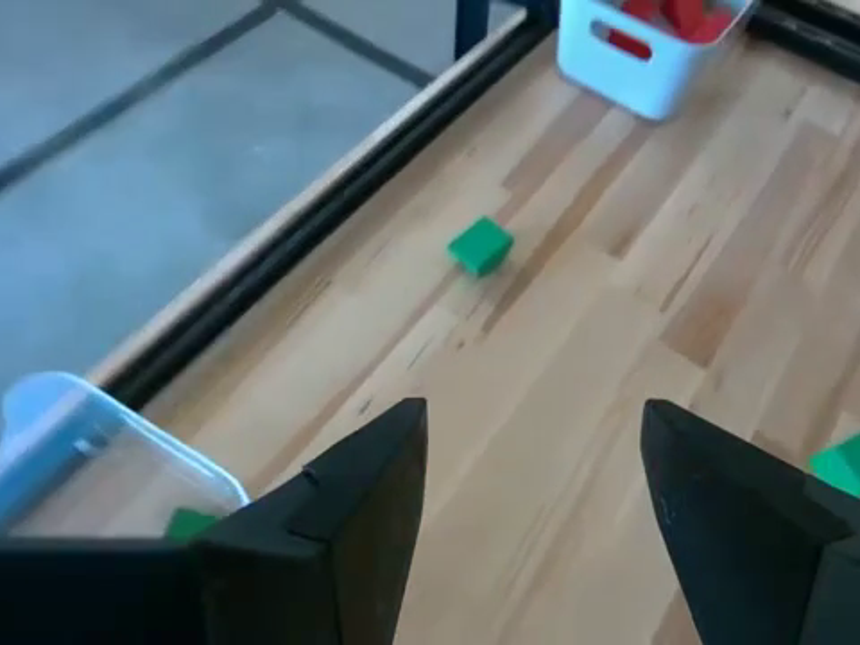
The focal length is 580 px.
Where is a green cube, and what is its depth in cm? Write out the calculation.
Location: (481, 248)
Edge pixels: (463, 266), (501, 228)
Size in the image = √((501 - 463)² + (266 - 228)²) = 54 px
Real size ≈ 4.0 cm
Depth = focal length · real size / size in the image = 580 · 4.0 / 54 = 43.0 cm
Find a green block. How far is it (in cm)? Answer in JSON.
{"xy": [187, 516], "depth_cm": 31.7}
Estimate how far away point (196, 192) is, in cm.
153.6
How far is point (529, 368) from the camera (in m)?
0.388
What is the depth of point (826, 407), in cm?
38.9
